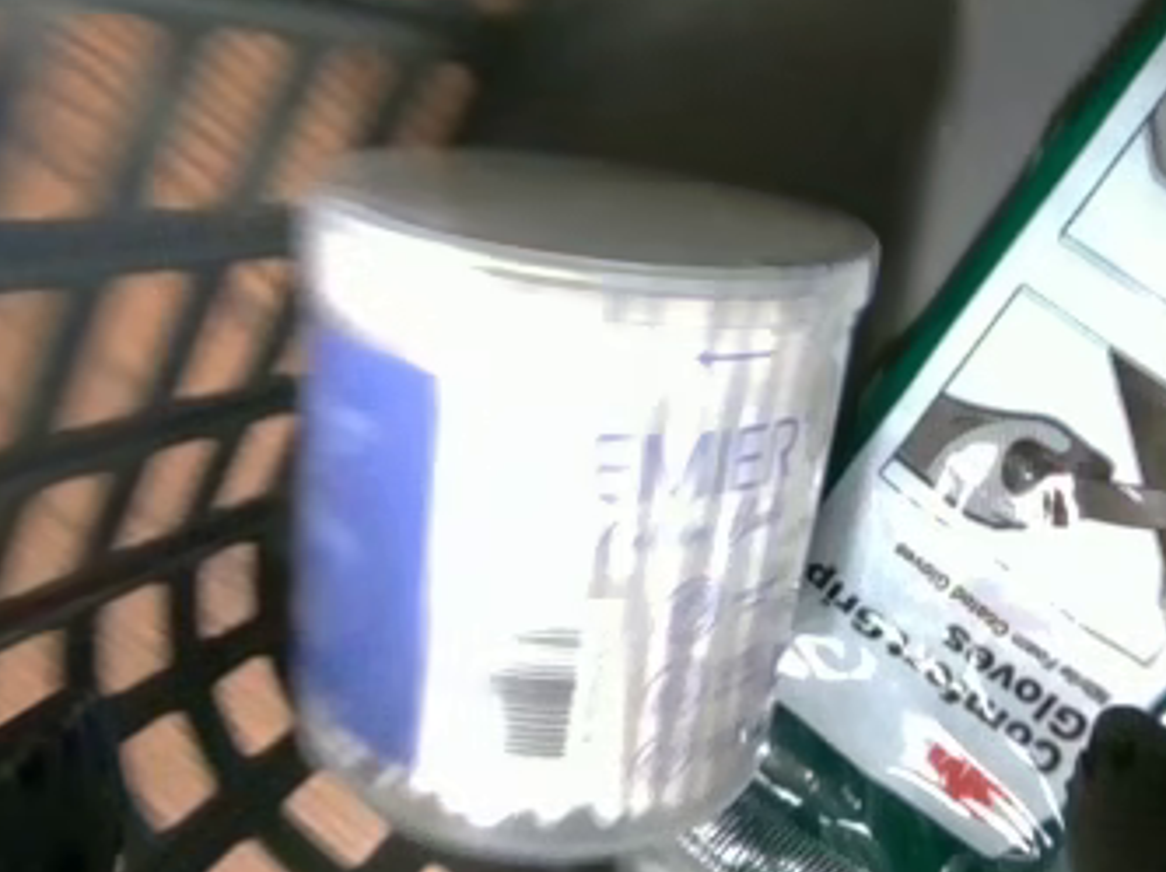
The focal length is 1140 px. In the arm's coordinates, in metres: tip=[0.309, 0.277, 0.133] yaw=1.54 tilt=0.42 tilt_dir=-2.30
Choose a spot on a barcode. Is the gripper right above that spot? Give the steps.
Barcode: pixel (537, 684)
Where the gripper would land: (741, 551)
Error right in the picture ≈ -0.023 m
Error up in the picture ≈ -0.018 m
Picture right, in the arm's axes = (cos(yaw), sin(yaw)) = (cos(1.54), sin(1.54)) = (0.031, 1.000)
Picture up, in the arm's axes = (-sin(yaw), cos(yaw)) = (-1.000, 0.031)
Move = error right · picture right + error up · picture up = -0.023 · (0.031, 1.000) + (-0.018) · (-1.000, 0.031) = (0.017, -0.024) m
New position = tip + move = (0.309, 0.277) + (0.017, -0.024) = (0.326, 0.253) m
Length of the move = √(0.017² + (-0.024)²) = 0.029 m
Lined up (within 0.02 m)? 0.029 ≥ 0.02, so no
